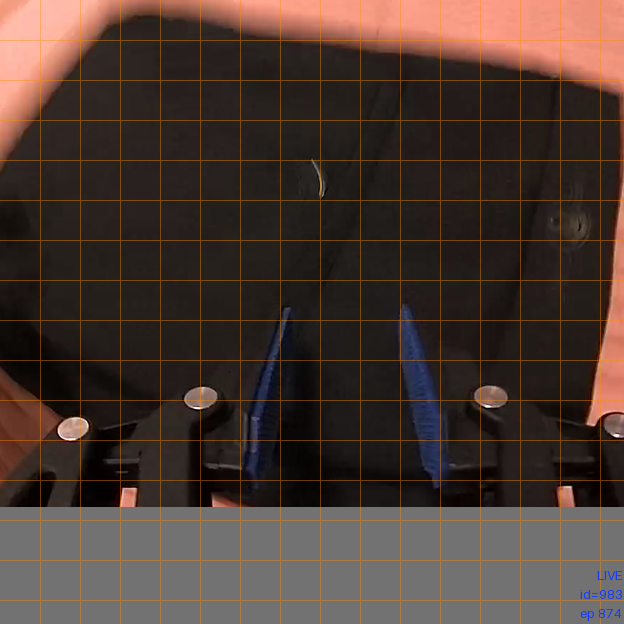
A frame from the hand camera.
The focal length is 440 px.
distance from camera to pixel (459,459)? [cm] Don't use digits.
Six centimetres.
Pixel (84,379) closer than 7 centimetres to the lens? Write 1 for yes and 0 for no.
0
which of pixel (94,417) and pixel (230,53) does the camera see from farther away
Pixel (230,53).
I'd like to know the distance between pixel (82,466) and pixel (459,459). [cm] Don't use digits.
Six centimetres.
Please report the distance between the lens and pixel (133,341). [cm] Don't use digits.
Fourteen centimetres.
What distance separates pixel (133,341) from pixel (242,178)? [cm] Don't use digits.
Seven centimetres.
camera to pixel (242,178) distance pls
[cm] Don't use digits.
Seventeen centimetres.
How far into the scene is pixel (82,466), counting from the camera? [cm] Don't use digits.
Six centimetres.
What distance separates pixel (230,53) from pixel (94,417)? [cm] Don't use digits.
Eighteen centimetres.
